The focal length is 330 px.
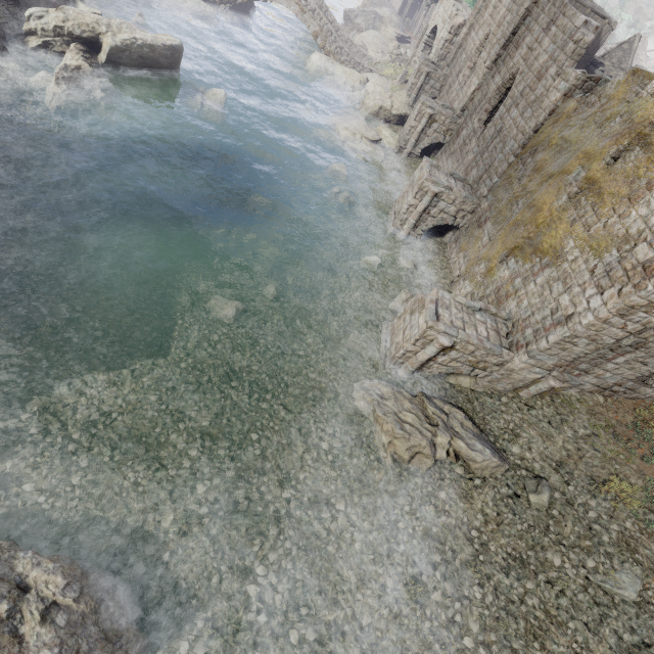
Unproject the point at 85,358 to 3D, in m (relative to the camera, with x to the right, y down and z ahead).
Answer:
(-7.33, 0.94, 9.91)

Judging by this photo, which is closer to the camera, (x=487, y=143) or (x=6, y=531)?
(x=6, y=531)

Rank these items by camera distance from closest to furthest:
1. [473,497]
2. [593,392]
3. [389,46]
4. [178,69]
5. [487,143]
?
[473,497], [593,392], [487,143], [178,69], [389,46]

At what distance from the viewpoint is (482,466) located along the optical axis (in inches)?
404

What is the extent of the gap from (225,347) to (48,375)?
16.2 feet

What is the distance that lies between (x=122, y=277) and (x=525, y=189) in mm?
16398

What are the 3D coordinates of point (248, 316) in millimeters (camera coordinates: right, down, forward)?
(-3093, -425, 12938)

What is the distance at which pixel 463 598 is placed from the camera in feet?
28.0

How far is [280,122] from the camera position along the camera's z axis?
2442 cm

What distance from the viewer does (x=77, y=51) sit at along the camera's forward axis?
16.5m

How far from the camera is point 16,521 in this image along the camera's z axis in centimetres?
729

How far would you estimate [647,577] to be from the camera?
29.7ft

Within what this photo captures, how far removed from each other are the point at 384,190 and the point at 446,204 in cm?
586

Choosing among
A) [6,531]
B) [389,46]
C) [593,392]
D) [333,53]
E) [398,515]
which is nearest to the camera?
[6,531]

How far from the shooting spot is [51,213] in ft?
41.3

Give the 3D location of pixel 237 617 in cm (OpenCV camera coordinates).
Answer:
(-204, 662, 745)

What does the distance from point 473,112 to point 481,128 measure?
2.14 meters

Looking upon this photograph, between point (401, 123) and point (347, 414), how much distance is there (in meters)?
26.6

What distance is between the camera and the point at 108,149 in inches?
631

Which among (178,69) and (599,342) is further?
(178,69)

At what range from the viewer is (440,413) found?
10.9 meters

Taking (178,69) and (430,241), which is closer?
(430,241)

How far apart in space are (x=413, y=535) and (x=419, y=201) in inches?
584
